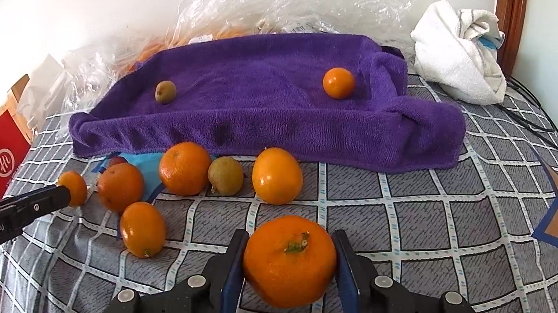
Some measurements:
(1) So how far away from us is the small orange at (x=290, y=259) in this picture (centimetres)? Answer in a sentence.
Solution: The small orange at (x=290, y=259) has a depth from the camera of 9 centimetres.
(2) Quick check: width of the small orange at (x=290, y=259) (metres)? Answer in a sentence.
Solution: The width of the small orange at (x=290, y=259) is 0.04 metres.
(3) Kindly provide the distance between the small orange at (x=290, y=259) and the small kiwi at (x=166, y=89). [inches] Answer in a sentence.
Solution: Measured in 3D, the distance from the small orange at (x=290, y=259) to the small kiwi at (x=166, y=89) is 10 inches.
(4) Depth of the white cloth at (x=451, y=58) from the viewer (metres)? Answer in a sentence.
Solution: Measured from the camera, the white cloth at (x=451, y=58) is 0.20 metres away.
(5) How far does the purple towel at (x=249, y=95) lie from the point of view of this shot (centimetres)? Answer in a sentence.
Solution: The purple towel at (x=249, y=95) appears at a camera distance of 24 centimetres.
